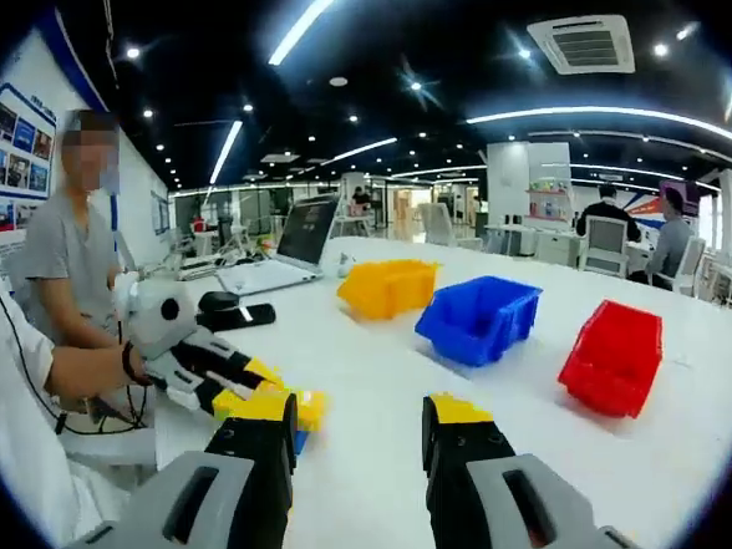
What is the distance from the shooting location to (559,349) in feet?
0.99

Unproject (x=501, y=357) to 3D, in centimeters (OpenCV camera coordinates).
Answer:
(17.8, 10.9, 30.0)

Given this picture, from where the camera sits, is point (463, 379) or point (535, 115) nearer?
point (463, 379)

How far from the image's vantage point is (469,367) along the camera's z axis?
0.30 metres

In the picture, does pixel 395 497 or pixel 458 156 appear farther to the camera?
pixel 458 156

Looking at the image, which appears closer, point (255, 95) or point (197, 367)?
point (197, 367)

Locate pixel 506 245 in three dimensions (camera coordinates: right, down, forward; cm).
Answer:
(232.5, -47.2, 390.2)

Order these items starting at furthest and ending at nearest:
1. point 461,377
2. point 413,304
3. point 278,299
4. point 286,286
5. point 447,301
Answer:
point 286,286 → point 278,299 → point 413,304 → point 447,301 → point 461,377

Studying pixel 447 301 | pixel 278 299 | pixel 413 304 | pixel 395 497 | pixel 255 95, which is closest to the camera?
pixel 395 497

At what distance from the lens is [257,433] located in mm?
66

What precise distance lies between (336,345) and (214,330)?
22.7 centimetres

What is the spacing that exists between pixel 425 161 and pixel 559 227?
2.86 meters

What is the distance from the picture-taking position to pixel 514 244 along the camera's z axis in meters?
3.84

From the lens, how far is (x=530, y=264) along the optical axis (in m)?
0.86

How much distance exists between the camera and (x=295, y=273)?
0.76m

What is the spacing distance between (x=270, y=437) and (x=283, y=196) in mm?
5700

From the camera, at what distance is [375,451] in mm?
185

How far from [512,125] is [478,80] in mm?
1558

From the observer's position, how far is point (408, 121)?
12.670ft

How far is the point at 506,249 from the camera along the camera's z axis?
391.1cm

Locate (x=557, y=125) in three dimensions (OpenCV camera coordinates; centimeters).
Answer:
(328.3, -253.6, 303.1)

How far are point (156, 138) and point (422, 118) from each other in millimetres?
4679

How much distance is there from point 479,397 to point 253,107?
13.919ft
